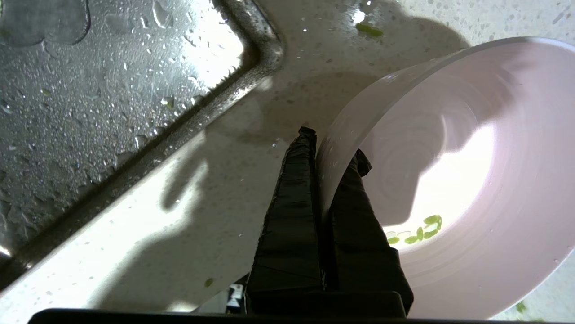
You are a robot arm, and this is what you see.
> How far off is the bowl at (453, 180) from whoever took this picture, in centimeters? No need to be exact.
Its depth is about 19 centimeters.
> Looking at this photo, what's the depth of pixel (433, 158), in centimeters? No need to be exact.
Estimated at 18 centimeters.
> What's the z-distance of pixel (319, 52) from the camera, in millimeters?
The depth is 193 millimeters.
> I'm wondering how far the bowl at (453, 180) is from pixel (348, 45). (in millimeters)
The distance is about 112 millimeters.
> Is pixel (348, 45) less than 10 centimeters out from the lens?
no
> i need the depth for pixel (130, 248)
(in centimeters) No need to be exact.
It's about 23 centimeters away.
